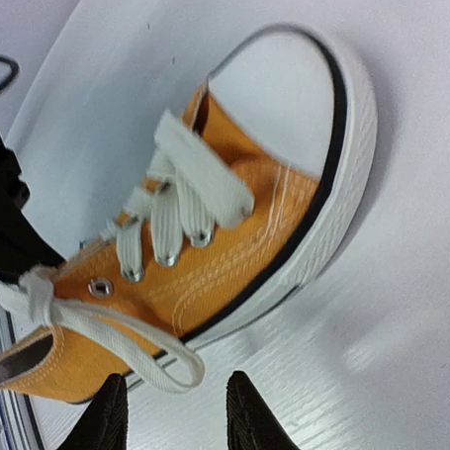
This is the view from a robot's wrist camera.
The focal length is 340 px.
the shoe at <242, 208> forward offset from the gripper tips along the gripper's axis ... 2.9 cm.
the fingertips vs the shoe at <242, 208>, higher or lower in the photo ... Lower.
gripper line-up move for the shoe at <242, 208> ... Right 1.7 cm, up 4.4 cm.
